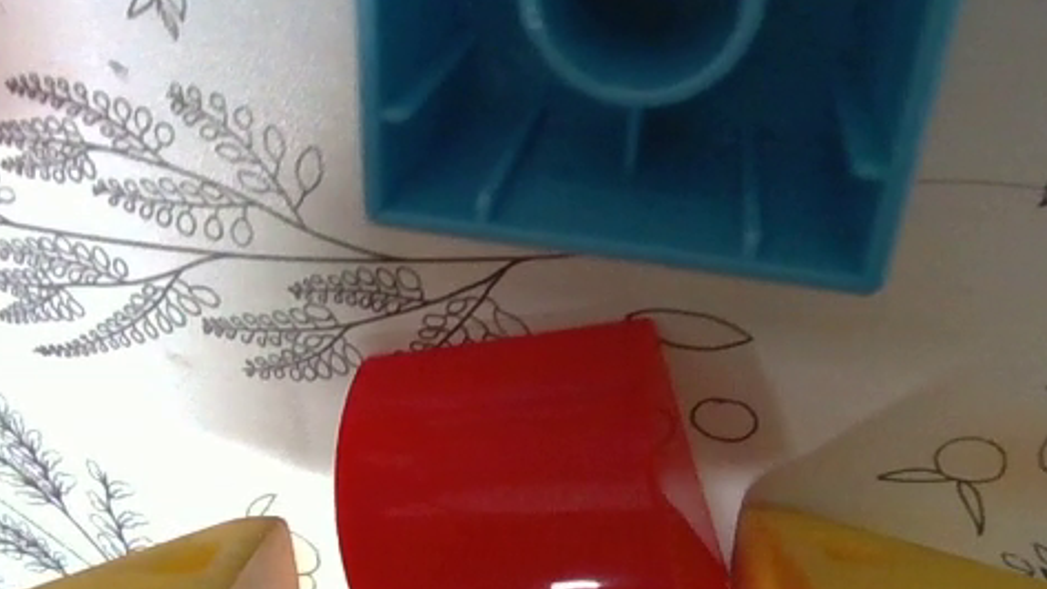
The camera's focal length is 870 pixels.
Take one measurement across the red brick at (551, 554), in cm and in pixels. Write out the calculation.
Actual size ≈ 3.5 cm
Edge pixels: (349, 583), (710, 532)
Apparent size = √((710 − 349)² + (583 − 532)²) = 365 px
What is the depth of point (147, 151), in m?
0.086
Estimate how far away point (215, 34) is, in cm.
7.8
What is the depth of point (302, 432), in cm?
10.0
